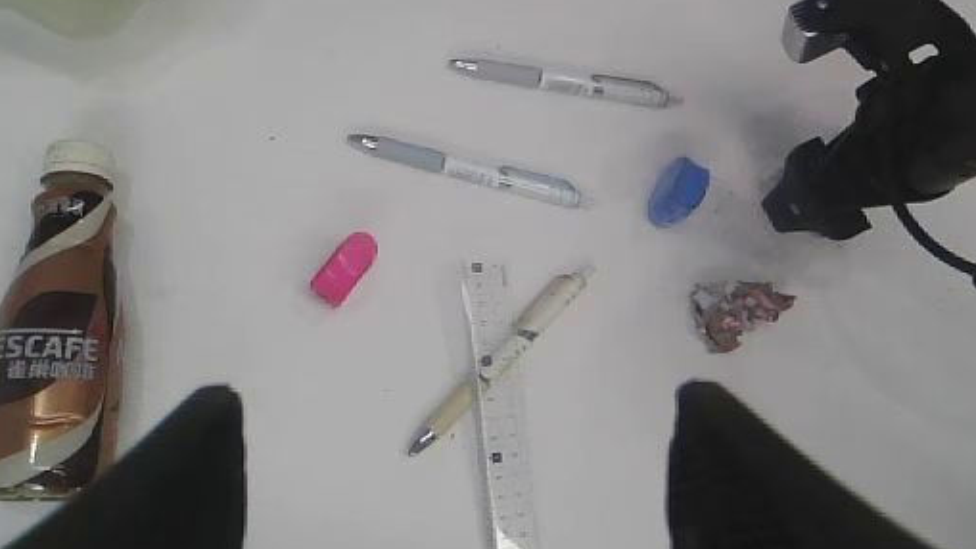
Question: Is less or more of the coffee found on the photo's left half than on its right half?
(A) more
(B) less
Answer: A

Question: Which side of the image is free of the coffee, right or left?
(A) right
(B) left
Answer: A

